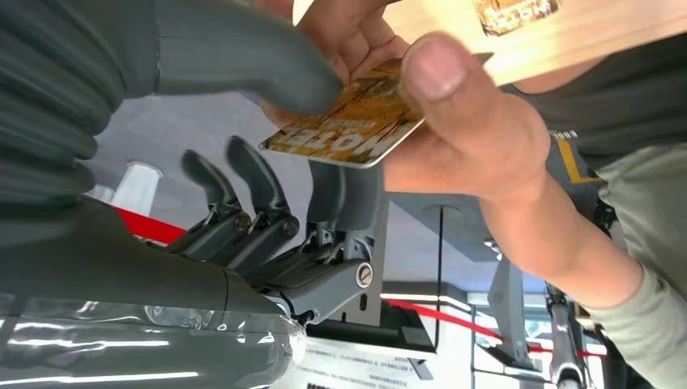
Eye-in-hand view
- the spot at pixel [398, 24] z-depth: 34cm
